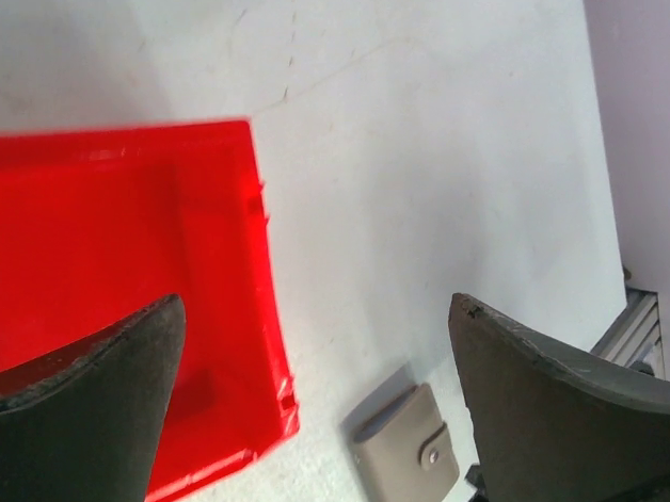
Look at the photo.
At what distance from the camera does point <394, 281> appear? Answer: 34.2 centimetres
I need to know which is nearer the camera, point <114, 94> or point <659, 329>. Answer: point <114, 94>
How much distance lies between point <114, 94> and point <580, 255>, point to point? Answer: 47.9 centimetres
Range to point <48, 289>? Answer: 20.7 centimetres
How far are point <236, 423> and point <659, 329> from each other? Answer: 65.7 centimetres
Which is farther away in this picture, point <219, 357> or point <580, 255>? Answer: point <580, 255>
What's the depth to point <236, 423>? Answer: 23.8 centimetres
